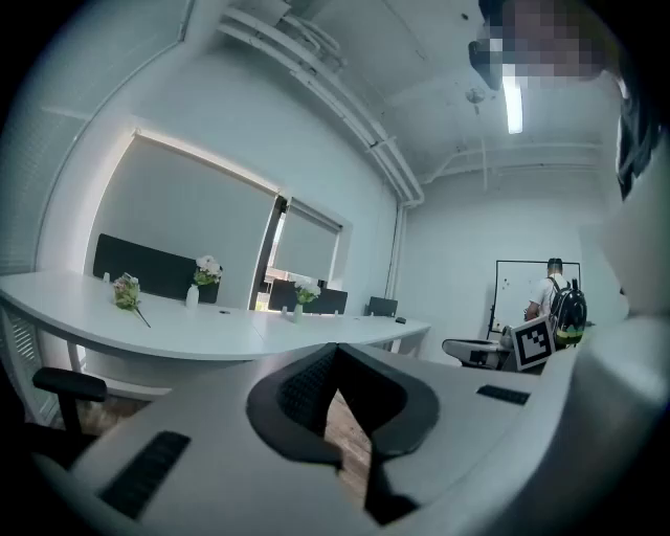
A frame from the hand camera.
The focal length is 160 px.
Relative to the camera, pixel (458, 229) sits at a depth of 2.08 metres.
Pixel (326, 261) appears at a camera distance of 1.73 metres.
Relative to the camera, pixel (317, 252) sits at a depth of 1.65 metres.
